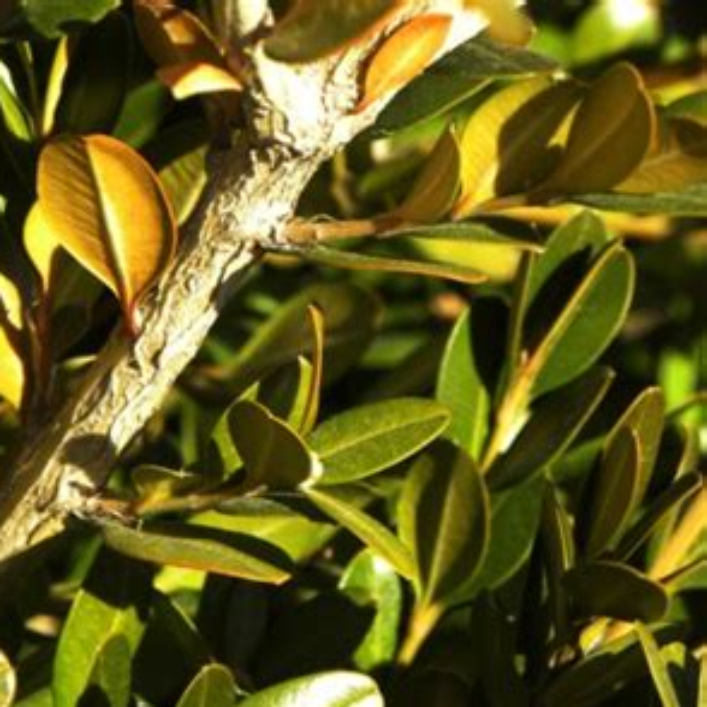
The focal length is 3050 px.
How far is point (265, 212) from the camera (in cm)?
24.1
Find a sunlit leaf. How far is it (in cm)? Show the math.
Location: (107, 212)
Edge pixels: (66, 138), (138, 328)
Span in the image = √((138 - 66)² + (328 - 138)²) = 203 px
True span ≈ 1.6 cm
Depth = focal length · true span / span in the image = 3050 · 1.6 / 203 = 24.0 cm
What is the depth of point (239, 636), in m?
0.275
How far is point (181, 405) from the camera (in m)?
0.317
